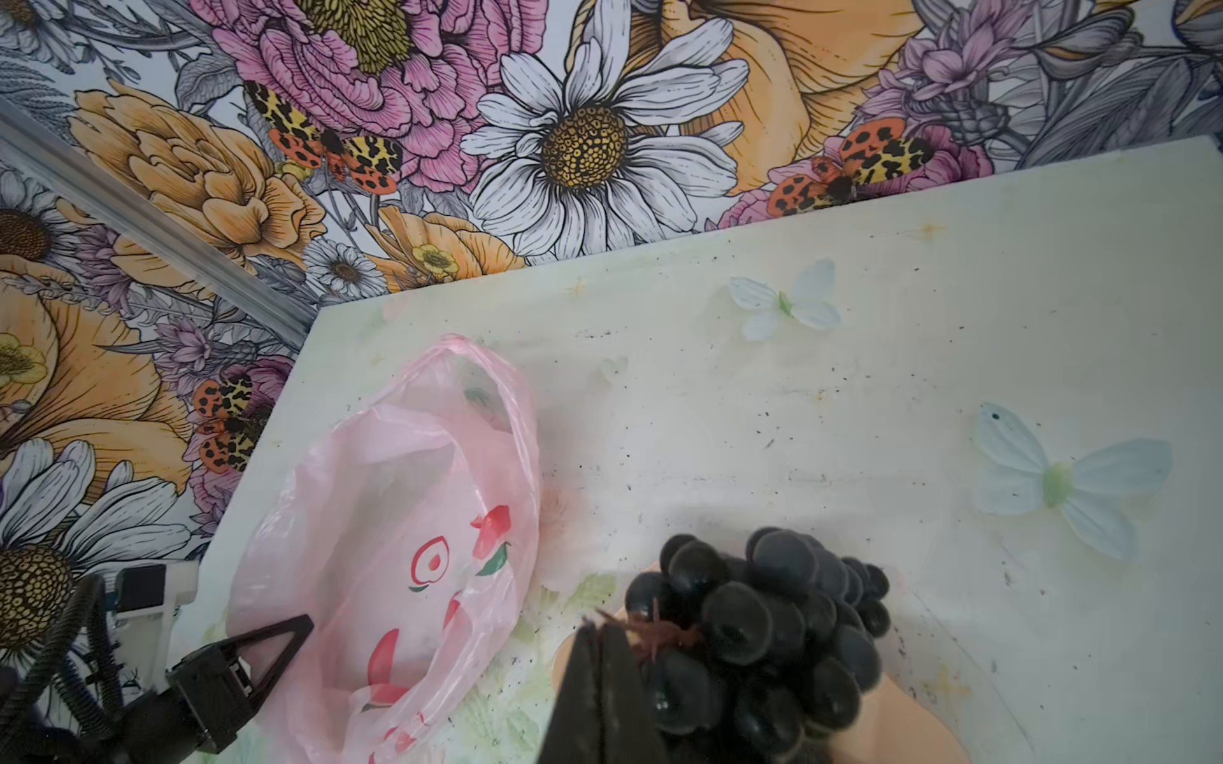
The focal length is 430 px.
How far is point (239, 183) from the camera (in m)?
0.546
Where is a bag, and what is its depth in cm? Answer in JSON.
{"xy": [397, 530], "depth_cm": 49.2}
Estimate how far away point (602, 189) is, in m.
0.503
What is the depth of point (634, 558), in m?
0.383
